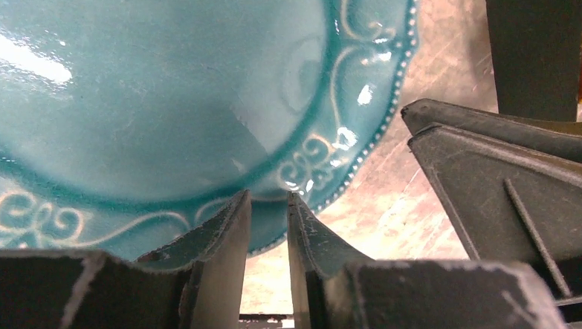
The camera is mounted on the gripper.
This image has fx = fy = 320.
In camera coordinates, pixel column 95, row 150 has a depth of 12 cm.
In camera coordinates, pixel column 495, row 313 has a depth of 3 cm.
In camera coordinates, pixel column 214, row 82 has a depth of 13 cm.
